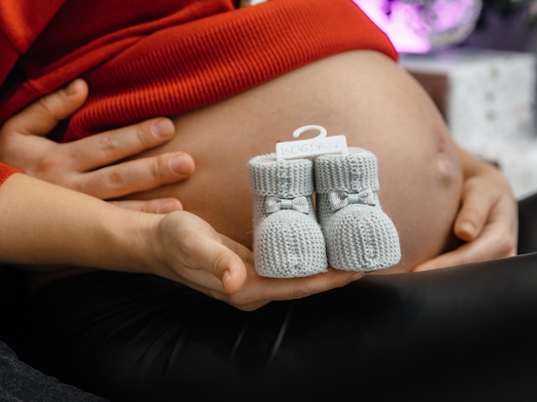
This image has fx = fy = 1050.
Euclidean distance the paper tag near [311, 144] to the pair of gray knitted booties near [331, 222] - 64 millimeters
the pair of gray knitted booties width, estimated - 100 millimeters
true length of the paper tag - 50 millimeters
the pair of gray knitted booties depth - 735 millimeters
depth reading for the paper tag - 762 millimeters
